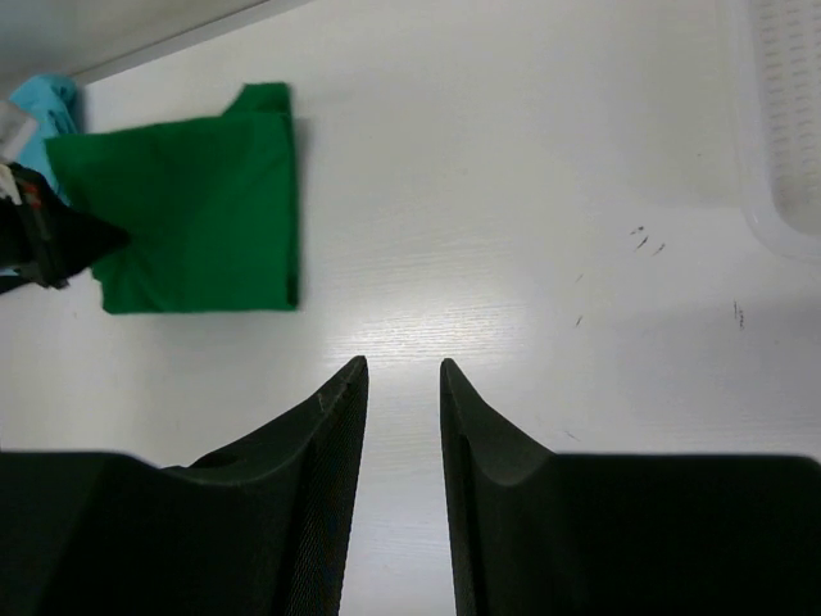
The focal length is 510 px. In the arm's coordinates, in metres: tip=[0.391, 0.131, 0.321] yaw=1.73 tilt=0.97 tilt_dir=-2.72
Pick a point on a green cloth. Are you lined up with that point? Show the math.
Green cloth: at (200, 191)
Where the gripper would land if lowered vertically: (540, 343)
Offset right in the picture ≈ -0.318 m
Offset up in the picture ≈ 0.146 m
Picture right, in the arm's axes = (cos(yaw), sin(yaw)) = (cos(1.73), sin(1.73)) = (-0.159, 0.987)
Picture up, in the arm's axes = (-sin(yaw), cos(yaw)) = (-0.987, -0.159)
Move = offset right * picture right + offset up * picture up = -0.318 * (-0.159, 0.987) + 0.146 * (-0.987, -0.159) = (-0.094, -0.337) m
Target = tip + move = (0.391, 0.131) + (-0.094, -0.337) = (0.297, -0.206) m
Distance to move = sqrt((-0.094)^2 + (-0.337)^2) = 0.350 m
Lined up (within 0.02 m)? 0.350 >= 0.02, so no
